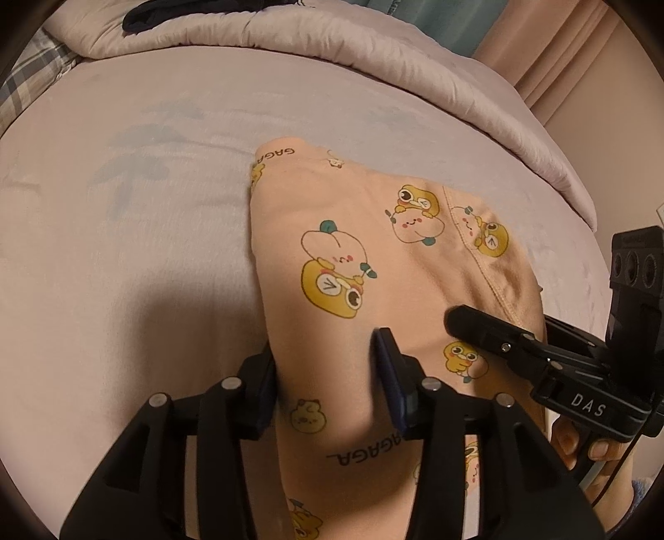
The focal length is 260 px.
How far does the surface at (444,107) lie from the point of view of this shot? No need to be exact. Tell me briefly. Roughly 356 millimetres from the viewpoint.
Straight-line distance, the surface at (304,283) to the surface at (444,107)? No need to be exact. Tell me briefly. The distance is about 444 millimetres.
Would you say the surface at (304,283) lies more than 50 millimetres from where the camera is? yes
Checking: how far is the surface at (457,114) from my camera right now? No need to be exact. Tell me briefly. That's 361 millimetres.
Let me know the depth of the surface at (359,356). No need to be exact. Tell me briefly. Estimated at 97 millimetres.
